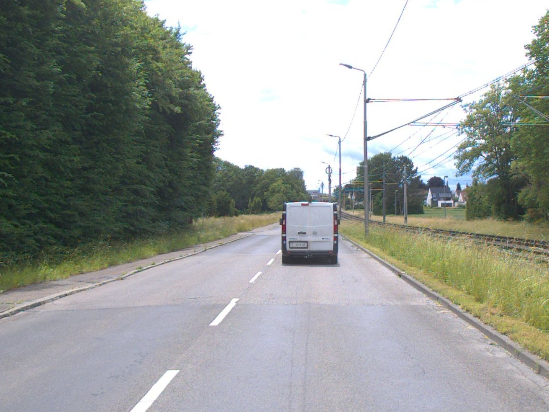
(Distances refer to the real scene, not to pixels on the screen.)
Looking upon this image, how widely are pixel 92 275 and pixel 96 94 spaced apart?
10131mm

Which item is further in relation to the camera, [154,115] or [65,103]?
[154,115]

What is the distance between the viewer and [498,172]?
73.5m

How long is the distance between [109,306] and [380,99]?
83.3ft

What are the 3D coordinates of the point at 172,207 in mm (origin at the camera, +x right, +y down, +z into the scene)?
(-6234, 102, 42114)

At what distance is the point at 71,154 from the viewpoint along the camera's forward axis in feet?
84.5

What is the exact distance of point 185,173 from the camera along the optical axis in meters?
43.7

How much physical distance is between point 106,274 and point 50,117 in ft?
23.2

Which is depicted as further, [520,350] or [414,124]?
[414,124]

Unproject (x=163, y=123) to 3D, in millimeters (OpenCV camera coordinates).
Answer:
(-6214, -4411, 38739)

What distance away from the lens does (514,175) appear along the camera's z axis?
6752 cm

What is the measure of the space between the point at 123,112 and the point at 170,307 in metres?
18.9

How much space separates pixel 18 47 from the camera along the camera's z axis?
20952 millimetres

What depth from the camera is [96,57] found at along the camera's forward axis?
25.1m

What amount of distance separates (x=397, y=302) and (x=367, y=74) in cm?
2517

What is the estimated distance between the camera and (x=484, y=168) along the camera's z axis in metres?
78.2

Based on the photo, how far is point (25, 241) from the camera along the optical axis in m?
23.2

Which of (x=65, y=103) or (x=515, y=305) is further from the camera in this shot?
(x=65, y=103)

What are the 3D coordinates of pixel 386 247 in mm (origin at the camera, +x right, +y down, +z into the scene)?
(4433, 1575, 26505)

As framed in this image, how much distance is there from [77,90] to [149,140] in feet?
34.9

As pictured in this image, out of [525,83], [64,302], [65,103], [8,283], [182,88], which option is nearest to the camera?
[64,302]

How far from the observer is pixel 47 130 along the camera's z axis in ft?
71.2

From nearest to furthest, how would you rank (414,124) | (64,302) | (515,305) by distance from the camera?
(515,305)
(64,302)
(414,124)
